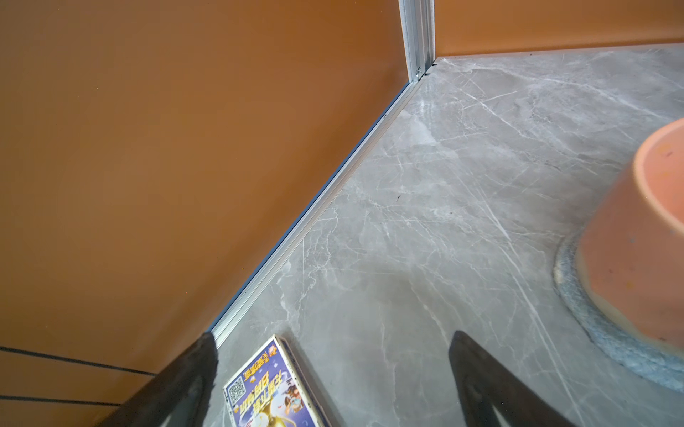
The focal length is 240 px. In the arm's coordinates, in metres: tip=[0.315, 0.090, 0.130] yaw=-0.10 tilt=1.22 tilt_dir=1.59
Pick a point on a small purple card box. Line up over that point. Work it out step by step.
Small purple card box: at (271, 384)
Where the gripper would land: (383, 390)
Gap right in the image ≈ -0.086 m
Gap up in the image ≈ 0.007 m
Image right, in the arm's axes = (cos(yaw), sin(yaw)) = (cos(-0.10), sin(-0.10)) = (0.995, -0.100)
Image up, in the arm's axes = (-sin(yaw), cos(yaw)) = (0.100, 0.995)
Move = gap right × image right + gap up × image up = -0.086 × (0.995, -0.100) + 0.007 × (0.100, 0.995) = (-0.085, 0.016) m
Goal = tip + move = (0.315, 0.090) + (-0.085, 0.016) = (0.230, 0.106) m
Distance to move = √((-0.085)² + 0.016²) = 0.086 m
Lined up to begin with (within 0.02 m)? 0.086 ≥ 0.02, so no
